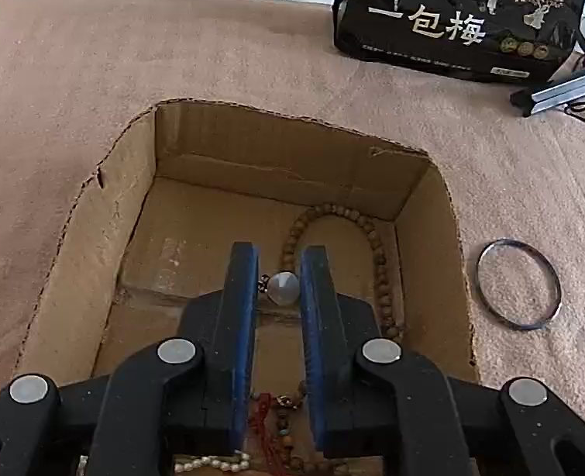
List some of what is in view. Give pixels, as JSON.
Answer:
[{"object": "bead", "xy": [283, 289]}]

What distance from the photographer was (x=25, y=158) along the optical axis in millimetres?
276

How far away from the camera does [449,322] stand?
21.6cm

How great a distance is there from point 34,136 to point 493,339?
0.323 m

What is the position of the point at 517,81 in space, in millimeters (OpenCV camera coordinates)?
(229, -148, 425)

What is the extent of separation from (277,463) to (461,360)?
0.308 feet

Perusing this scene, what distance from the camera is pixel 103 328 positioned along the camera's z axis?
0.225 metres

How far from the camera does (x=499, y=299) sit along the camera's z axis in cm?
28.8

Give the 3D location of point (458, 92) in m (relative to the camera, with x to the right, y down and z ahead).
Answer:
(0.155, -0.129, 0.410)

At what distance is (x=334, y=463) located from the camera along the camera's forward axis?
0.210 metres

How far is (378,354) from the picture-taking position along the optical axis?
0.082 metres

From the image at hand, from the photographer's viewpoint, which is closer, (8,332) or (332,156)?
(8,332)

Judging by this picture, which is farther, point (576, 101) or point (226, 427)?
point (576, 101)

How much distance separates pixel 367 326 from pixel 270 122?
0.597 feet

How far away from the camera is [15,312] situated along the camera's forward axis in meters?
0.221

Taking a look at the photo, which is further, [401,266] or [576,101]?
[576,101]

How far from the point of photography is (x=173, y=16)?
1.271ft

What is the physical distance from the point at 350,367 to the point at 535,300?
0.258 meters
